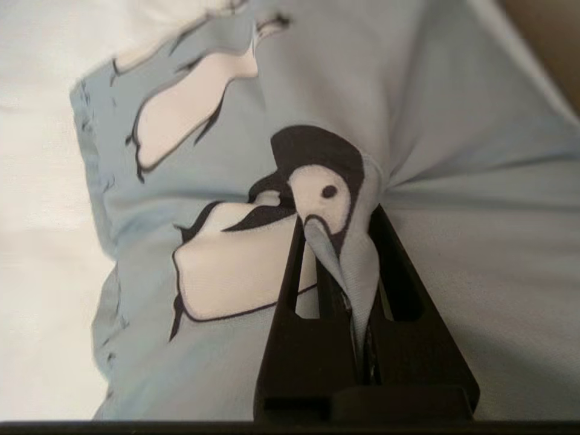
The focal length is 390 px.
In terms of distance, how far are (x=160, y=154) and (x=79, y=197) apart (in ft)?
1.155

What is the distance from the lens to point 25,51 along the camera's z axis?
605mm

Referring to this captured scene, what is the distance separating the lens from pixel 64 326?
0.442 meters

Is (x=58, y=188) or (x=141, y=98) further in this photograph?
(x=58, y=188)

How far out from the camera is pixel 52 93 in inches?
22.08

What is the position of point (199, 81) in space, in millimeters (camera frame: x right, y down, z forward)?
(-48, -72, 210)

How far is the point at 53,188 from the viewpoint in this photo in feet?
1.671

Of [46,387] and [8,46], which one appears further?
[8,46]

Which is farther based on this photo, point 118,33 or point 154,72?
point 118,33

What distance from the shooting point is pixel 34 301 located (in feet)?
1.528

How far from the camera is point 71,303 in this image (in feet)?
1.471

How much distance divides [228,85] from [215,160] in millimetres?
45

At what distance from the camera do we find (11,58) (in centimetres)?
60.9

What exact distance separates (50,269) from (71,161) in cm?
13.9

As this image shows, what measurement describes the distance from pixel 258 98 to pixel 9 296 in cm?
46.5

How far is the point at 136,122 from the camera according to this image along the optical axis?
0.226 meters

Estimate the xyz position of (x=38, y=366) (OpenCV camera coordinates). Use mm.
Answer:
(-274, 163, 437)

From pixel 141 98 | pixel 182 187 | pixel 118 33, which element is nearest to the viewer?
pixel 182 187

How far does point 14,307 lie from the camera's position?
0.472 metres

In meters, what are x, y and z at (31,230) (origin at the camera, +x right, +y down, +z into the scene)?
(-0.320, 0.016, 0.500)

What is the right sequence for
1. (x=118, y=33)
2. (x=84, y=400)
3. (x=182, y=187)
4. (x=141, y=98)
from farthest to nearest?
1. (x=118, y=33)
2. (x=84, y=400)
3. (x=141, y=98)
4. (x=182, y=187)

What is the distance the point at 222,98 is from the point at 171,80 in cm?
5.7

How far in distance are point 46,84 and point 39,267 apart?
268 millimetres
